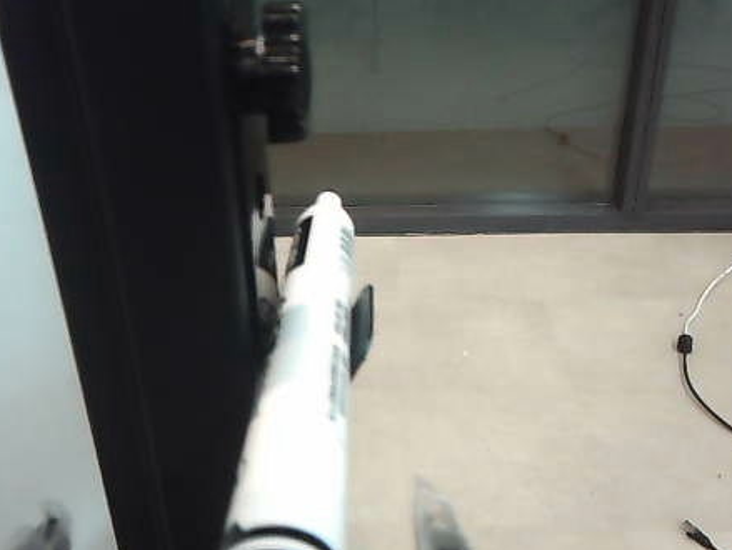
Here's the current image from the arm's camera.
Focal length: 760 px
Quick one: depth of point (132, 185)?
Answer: ~11.2 cm
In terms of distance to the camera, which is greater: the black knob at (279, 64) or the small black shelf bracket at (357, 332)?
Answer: the small black shelf bracket
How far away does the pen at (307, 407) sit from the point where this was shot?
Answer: ~11.6 cm
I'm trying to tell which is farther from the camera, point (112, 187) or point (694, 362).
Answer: point (694, 362)
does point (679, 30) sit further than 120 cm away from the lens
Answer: yes
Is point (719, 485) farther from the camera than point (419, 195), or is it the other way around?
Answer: point (419, 195)
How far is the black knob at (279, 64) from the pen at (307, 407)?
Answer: ~5.2 cm
